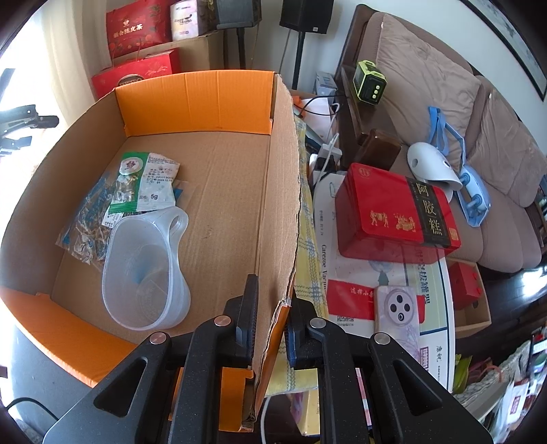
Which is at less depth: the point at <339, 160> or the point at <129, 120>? point at <129, 120>
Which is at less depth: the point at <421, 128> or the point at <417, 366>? point at <417, 366>
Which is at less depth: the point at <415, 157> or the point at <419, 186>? point at <419, 186>
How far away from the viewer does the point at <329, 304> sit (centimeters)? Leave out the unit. 24.7
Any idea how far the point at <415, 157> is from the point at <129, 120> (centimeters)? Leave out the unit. 74.5
